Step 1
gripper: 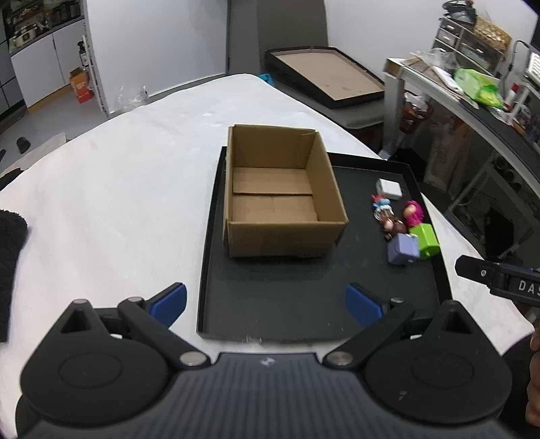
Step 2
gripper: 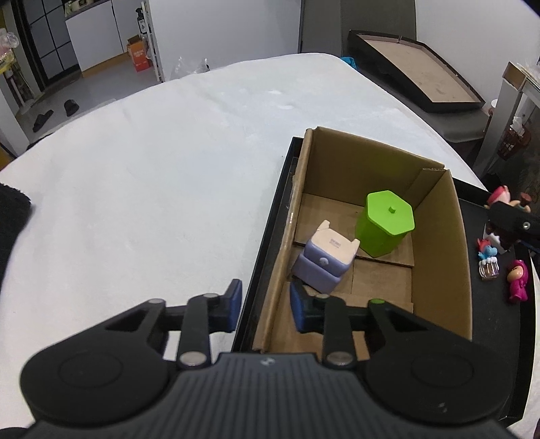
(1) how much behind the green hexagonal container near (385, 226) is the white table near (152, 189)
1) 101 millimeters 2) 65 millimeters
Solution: 1
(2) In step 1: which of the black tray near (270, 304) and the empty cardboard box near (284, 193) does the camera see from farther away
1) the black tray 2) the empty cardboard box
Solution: 2
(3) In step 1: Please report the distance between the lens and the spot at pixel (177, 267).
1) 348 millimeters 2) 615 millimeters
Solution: 1
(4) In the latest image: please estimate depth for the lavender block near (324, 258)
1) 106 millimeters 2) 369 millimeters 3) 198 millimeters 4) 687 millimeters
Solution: 3
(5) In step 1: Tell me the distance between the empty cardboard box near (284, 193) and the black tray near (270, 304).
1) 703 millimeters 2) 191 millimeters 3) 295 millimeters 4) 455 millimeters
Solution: 2
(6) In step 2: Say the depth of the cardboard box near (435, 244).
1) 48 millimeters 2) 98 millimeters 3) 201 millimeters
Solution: 3
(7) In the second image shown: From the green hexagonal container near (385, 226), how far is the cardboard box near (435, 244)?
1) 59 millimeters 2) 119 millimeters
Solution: 1
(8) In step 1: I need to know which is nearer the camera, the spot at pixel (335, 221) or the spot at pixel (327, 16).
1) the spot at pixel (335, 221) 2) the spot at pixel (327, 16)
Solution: 1
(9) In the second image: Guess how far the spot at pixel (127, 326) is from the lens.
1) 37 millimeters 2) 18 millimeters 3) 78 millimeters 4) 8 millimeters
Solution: 3
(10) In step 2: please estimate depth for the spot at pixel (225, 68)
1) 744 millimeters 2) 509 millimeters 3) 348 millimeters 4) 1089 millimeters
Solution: 2
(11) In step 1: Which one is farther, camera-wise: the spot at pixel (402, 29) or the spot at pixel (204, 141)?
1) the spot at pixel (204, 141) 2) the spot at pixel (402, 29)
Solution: 2
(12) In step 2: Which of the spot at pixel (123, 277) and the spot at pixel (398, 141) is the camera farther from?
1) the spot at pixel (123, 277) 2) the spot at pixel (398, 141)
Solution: 2
